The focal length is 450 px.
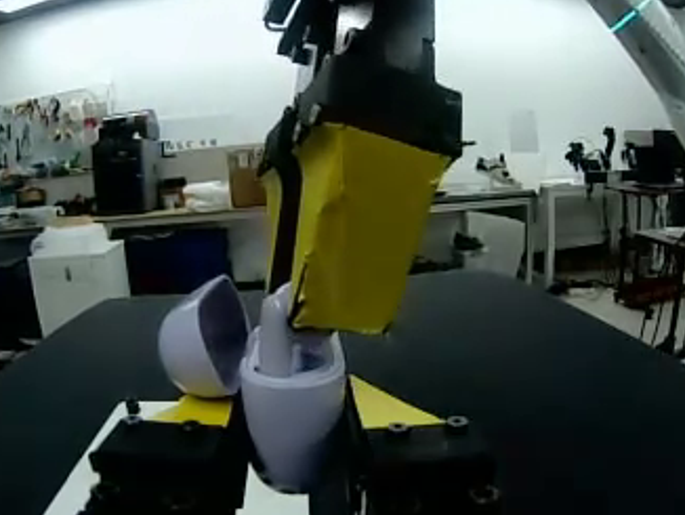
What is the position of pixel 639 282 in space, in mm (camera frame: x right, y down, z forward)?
(1945, 212, 2426)

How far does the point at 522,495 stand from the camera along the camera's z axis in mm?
227

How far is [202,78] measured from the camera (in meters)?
2.862

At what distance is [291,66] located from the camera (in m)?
2.902

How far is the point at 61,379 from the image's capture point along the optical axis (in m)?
0.385

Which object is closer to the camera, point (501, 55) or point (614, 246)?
point (501, 55)

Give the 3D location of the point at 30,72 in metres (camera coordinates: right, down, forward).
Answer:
(-2.516, -1.458, 2.708)

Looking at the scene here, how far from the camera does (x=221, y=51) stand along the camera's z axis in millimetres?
2843

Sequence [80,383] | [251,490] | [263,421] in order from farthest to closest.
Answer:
1. [80,383]
2. [251,490]
3. [263,421]

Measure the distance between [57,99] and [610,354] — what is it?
12.020 feet

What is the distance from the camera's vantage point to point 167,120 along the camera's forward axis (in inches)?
113.53

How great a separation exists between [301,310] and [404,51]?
0.051 metres

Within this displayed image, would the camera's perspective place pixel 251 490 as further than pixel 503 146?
No

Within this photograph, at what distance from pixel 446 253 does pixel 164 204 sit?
6.586 feet

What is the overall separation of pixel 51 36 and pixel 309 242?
3.900 meters

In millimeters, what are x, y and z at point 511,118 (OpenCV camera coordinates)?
(1178, -921, 2786)

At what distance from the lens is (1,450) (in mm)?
249

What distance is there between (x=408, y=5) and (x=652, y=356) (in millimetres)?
435

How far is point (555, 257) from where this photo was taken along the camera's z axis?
11.050 feet

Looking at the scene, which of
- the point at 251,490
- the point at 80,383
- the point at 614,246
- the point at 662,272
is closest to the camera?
the point at 251,490

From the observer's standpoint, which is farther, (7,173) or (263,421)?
(7,173)

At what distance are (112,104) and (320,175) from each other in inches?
134.50

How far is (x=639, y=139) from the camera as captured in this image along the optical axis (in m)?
3.190
